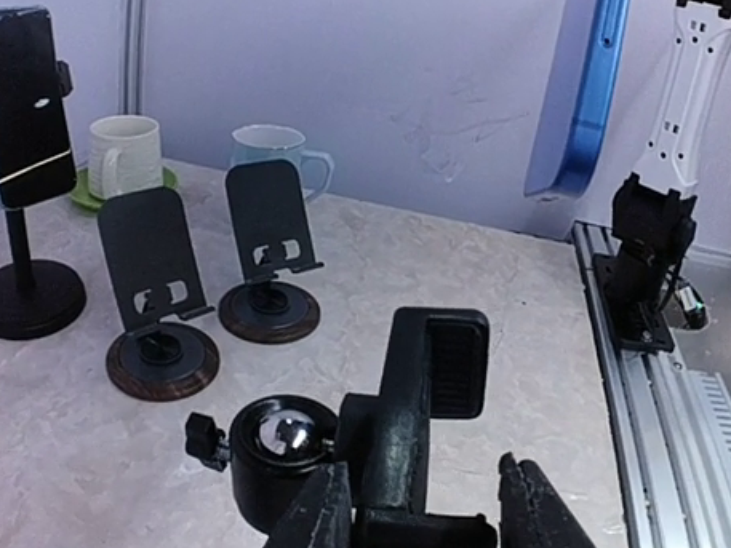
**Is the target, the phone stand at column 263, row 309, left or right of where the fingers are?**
My answer: left.

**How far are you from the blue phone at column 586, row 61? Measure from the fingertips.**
Roughly 92 mm.

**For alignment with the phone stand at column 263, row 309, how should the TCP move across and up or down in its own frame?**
Shift 140 mm left and 212 mm down.

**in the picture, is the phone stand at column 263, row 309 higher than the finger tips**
Yes.

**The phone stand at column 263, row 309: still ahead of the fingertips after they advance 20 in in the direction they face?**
no

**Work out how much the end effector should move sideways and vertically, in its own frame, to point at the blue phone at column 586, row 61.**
The gripper should go 35 mm right and 64 mm up.

